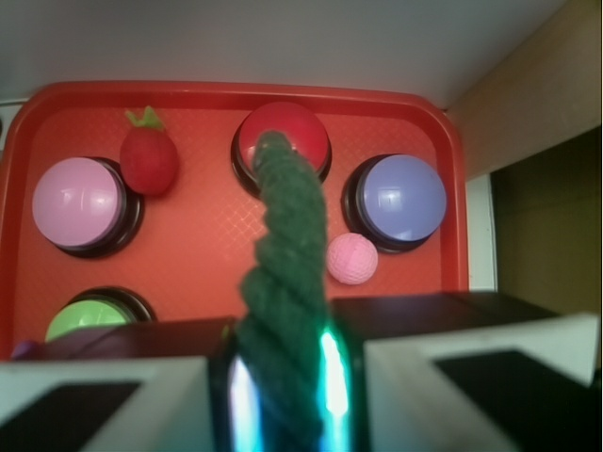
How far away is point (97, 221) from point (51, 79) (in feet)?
0.468

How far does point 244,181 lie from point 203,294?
3.90 inches

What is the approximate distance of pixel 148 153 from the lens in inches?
9.34

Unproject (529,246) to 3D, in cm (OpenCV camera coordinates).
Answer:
(20.5, 1.3, 24.9)

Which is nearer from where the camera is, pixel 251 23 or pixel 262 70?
pixel 251 23

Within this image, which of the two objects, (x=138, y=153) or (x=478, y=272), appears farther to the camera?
(x=478, y=272)

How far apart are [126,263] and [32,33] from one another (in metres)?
0.190

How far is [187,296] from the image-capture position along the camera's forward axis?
25.4 cm

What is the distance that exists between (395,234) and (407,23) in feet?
0.504

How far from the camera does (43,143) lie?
25.9cm

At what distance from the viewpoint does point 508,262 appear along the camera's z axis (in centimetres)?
26.9

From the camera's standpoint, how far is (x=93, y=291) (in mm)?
238

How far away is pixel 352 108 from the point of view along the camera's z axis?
280mm

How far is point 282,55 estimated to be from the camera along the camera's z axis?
0.784 ft

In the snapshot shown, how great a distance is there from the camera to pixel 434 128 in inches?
11.05

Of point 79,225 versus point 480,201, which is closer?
point 79,225

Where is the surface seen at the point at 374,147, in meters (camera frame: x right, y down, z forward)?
(0.081, -0.076, 0.283)

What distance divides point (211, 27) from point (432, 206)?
21.8 cm

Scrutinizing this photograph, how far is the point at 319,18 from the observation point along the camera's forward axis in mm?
203

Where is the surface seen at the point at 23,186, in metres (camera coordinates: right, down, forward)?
(-0.229, -0.038, 0.253)

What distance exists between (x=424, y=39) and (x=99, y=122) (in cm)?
27.3
